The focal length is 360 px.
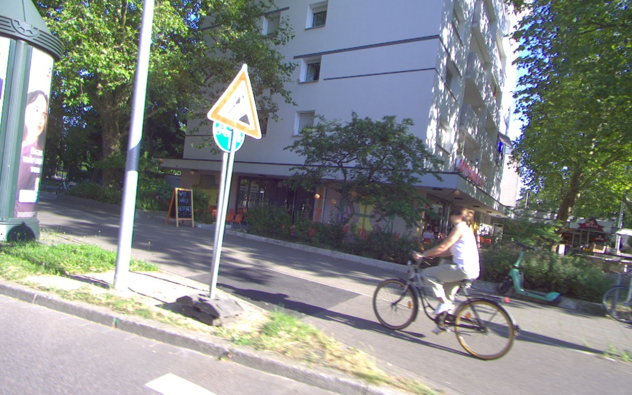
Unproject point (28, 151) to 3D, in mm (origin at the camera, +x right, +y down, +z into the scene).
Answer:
(-5532, -852, 7078)

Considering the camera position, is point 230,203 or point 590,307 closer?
point 590,307

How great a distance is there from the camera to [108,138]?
56.5ft

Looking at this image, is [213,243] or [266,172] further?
[266,172]

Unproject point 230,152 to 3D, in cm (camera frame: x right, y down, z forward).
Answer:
(-127, -64, 533)

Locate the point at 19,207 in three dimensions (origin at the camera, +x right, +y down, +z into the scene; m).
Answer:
(-6.21, 0.20, 7.66)

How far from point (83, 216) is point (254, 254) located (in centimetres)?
781

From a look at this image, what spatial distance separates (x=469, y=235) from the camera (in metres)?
4.09

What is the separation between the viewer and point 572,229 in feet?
124

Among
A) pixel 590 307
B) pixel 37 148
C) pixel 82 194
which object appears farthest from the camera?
pixel 82 194

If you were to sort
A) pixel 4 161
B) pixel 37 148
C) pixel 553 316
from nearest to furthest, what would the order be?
pixel 553 316, pixel 4 161, pixel 37 148

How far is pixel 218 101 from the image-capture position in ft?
13.8

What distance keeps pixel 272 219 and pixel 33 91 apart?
757cm

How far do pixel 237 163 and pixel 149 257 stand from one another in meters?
11.6

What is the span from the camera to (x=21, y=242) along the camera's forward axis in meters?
6.84

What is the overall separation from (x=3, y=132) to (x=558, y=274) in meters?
11.7

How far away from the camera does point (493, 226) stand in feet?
102

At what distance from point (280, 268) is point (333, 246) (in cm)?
334

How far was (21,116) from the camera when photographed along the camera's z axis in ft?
24.7

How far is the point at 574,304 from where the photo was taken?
7013 mm

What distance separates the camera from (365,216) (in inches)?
648

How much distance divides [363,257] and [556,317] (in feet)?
15.3

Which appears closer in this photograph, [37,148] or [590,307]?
[590,307]
